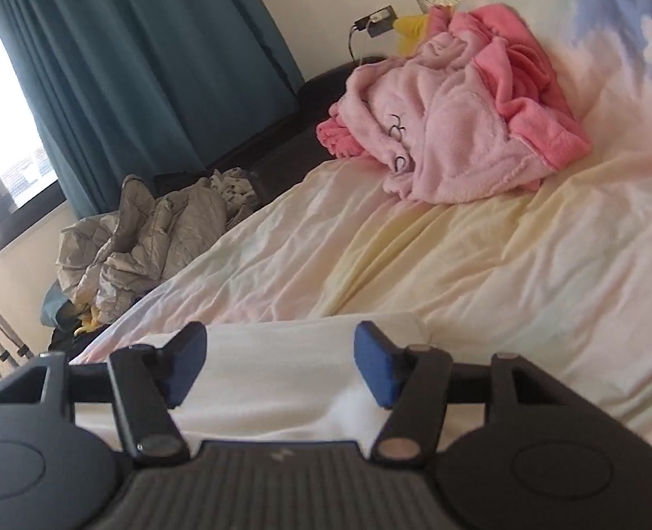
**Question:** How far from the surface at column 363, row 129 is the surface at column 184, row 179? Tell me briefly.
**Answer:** roughly 1058 millimeters

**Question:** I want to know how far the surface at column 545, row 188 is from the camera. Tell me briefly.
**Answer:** Looks like 380 millimeters.

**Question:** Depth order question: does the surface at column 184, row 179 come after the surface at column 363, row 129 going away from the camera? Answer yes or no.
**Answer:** yes

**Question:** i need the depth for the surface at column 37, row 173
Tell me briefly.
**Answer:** 1424 millimeters or so.

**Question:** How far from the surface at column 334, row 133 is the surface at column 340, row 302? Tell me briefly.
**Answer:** It comes to 471 millimeters.

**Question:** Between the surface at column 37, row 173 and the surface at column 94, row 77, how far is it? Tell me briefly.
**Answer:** ~508 millimeters

